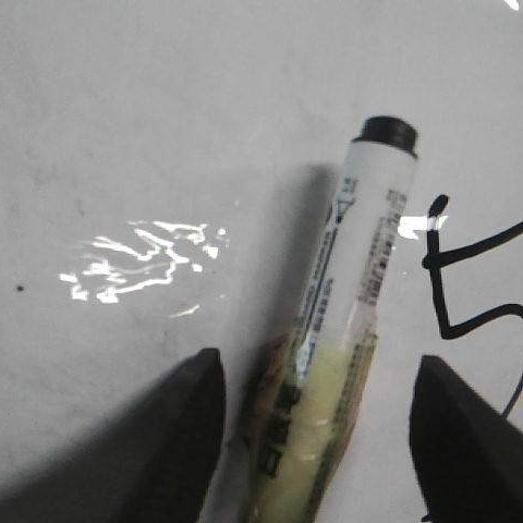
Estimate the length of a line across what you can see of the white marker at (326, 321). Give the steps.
True size ≈ 1.8 cm
Edges: (298, 313), (377, 335)
Size in pixels = √((377 − 298)² + (335 − 313)²) = 82 px
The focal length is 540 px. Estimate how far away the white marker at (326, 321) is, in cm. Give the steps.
Distance from the camera = focal length × true size / size in pixels = 540 × 1.8 / 82 = 11.9 cm
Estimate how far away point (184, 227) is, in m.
0.108
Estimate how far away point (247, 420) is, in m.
0.124
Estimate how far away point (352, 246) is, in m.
0.112
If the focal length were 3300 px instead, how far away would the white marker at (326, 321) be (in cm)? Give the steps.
Distance from the camera = focal length × true size / size in pixels = 3300 × 1.8 / 82 = 72.4 cm
